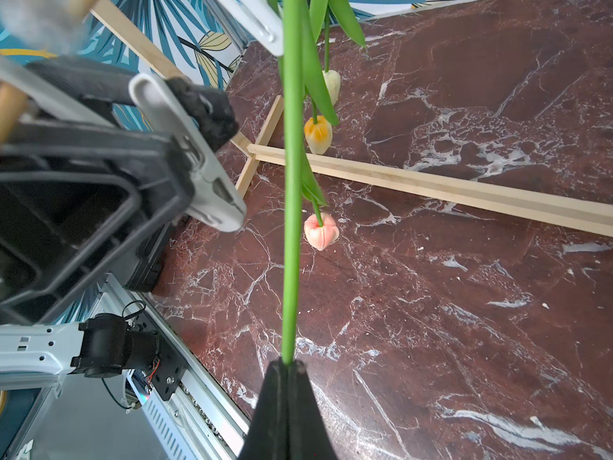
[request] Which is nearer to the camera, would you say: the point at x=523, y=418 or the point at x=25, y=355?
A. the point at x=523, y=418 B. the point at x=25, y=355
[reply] A.
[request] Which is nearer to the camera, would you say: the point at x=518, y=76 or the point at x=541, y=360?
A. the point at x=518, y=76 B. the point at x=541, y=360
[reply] B.
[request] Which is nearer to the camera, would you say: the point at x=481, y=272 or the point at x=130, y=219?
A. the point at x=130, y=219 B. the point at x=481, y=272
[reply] A.
